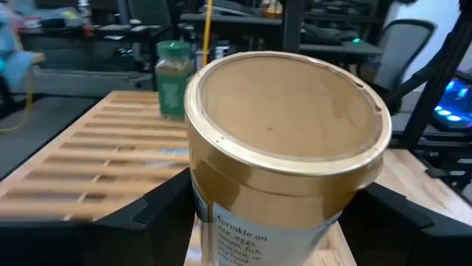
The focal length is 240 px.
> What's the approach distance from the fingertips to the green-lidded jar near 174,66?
around 23.4cm
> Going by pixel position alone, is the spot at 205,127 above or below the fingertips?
above
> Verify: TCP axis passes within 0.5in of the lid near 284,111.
no
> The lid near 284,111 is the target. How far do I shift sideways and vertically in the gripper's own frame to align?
right by 1.0cm / up by 2.9cm
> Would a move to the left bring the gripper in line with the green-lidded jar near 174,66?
yes
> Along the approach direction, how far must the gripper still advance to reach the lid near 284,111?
around 0.6cm
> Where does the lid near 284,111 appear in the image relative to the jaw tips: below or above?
above
